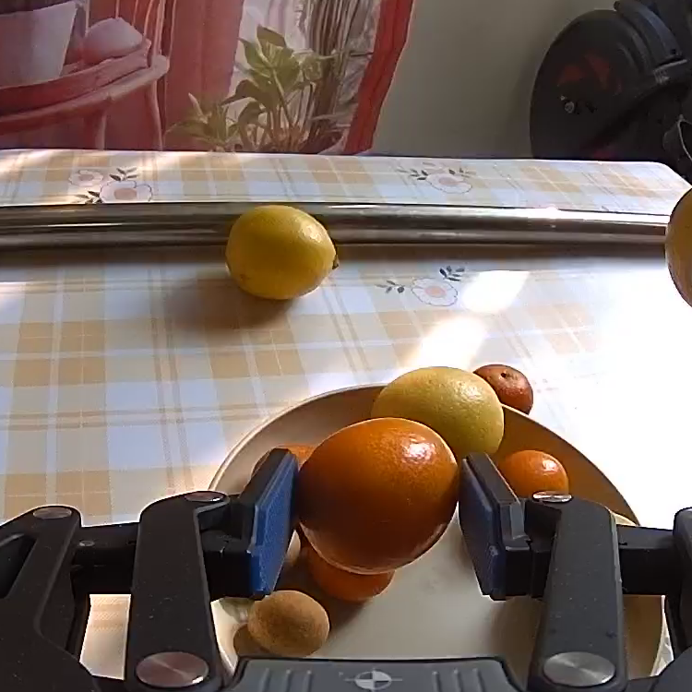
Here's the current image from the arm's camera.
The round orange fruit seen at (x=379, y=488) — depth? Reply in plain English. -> Looks like 13.3 centimetres.
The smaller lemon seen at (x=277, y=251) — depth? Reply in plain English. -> Looks like 38.0 centimetres.
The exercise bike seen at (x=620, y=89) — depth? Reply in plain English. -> Looks like 129.6 centimetres.
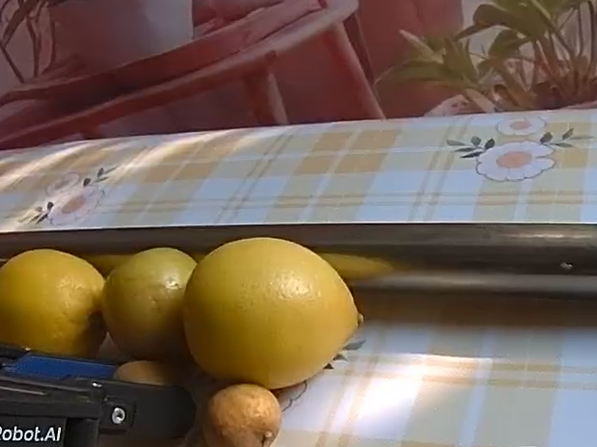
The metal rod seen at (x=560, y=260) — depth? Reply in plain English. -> Looks like 25.4 centimetres.
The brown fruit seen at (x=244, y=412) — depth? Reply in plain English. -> Looks like 23.4 centimetres.
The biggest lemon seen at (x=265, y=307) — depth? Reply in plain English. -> Looks like 23.9 centimetres.
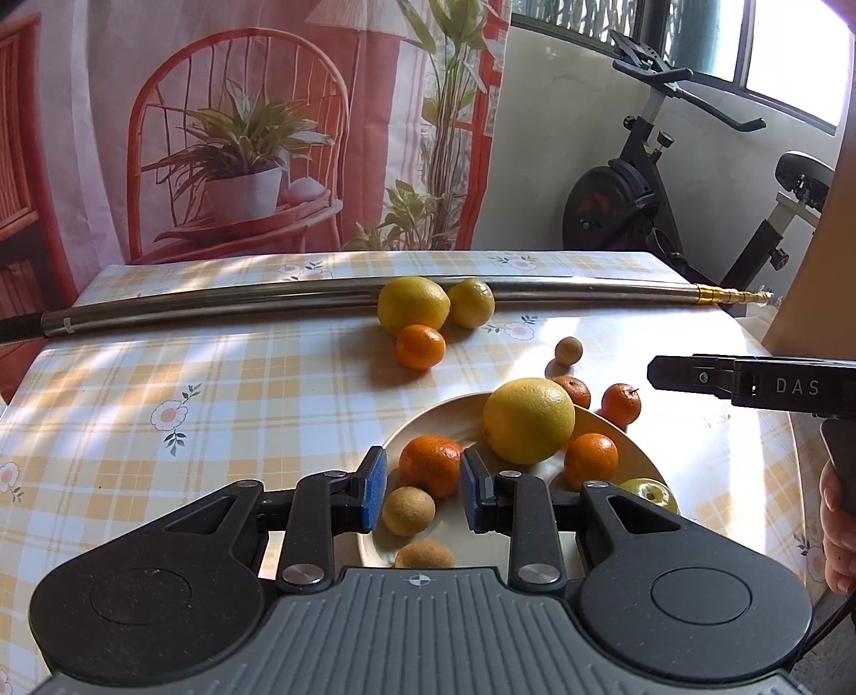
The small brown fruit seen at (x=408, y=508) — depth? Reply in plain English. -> Looks like 19.9 centimetres.
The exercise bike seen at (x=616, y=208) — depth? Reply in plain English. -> Looks like 114.9 centimetres.
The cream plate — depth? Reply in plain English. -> Looks like 26.5 centimetres.
